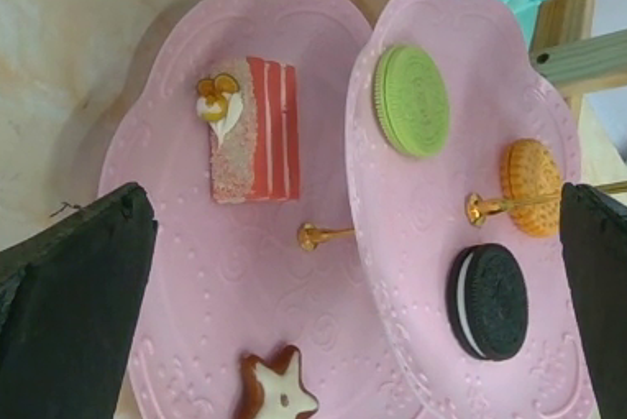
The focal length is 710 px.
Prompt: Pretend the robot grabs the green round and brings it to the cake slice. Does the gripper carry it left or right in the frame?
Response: Left

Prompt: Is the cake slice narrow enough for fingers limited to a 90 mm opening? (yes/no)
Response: Yes

